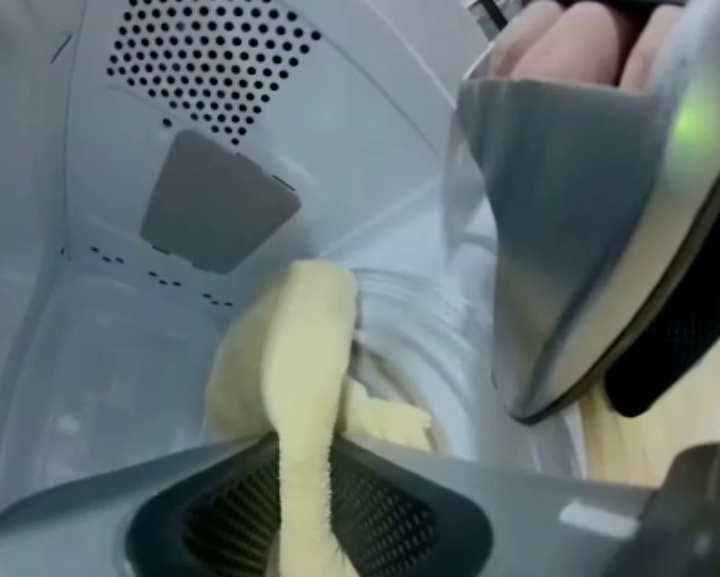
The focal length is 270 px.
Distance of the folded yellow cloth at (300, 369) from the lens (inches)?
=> The depth is 4.4 inches.
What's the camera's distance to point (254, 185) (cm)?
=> Depth: 12.3 centimetres.
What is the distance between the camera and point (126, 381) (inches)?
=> 6.6 inches or so.
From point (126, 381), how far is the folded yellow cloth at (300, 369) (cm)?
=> The distance is about 18.0 centimetres.
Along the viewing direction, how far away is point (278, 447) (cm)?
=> That's 9.5 centimetres.
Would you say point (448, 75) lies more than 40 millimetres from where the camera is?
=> Yep.
